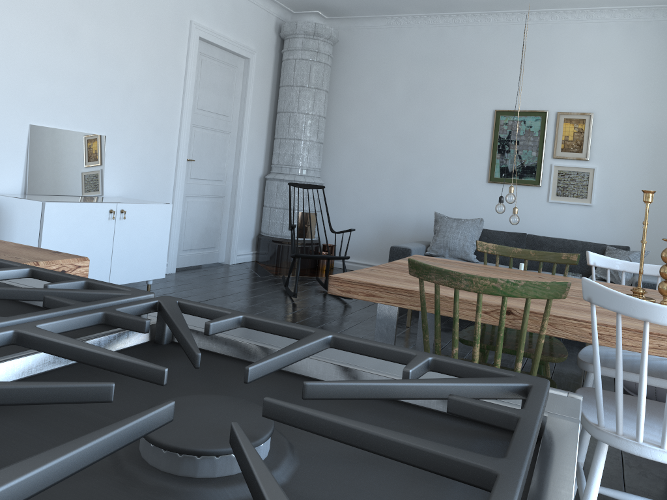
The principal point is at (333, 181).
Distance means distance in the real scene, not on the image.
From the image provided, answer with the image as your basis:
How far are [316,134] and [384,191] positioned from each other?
1.06 meters

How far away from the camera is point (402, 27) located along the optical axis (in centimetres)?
689

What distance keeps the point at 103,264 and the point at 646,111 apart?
5.24 meters

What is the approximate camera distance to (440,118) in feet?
21.8

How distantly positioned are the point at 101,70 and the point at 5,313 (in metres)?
4.52

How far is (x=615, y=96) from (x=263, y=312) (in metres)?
4.20

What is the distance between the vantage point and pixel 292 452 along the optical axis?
317mm

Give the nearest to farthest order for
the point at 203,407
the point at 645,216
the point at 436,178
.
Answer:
the point at 203,407
the point at 645,216
the point at 436,178

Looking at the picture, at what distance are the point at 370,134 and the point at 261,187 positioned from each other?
58.2 inches

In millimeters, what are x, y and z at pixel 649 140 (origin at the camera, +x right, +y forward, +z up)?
(3168, 5746, 408)

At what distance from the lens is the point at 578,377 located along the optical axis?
11.5 feet

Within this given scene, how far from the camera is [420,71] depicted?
678 cm

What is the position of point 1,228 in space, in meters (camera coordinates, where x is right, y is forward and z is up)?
(-2.21, 3.82, -0.31)

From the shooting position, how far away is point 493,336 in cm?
247

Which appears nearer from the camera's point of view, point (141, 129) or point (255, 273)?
point (141, 129)

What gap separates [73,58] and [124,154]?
0.92 m

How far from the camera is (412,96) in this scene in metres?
6.81

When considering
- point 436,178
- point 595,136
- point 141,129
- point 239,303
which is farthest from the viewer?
point 436,178

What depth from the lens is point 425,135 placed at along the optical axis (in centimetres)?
672

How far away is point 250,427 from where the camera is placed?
1.00 ft

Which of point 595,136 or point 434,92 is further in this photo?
point 434,92

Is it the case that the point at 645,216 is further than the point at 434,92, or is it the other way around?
the point at 434,92

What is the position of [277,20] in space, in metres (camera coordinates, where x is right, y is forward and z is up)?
(-0.68, 7.01, 1.97)
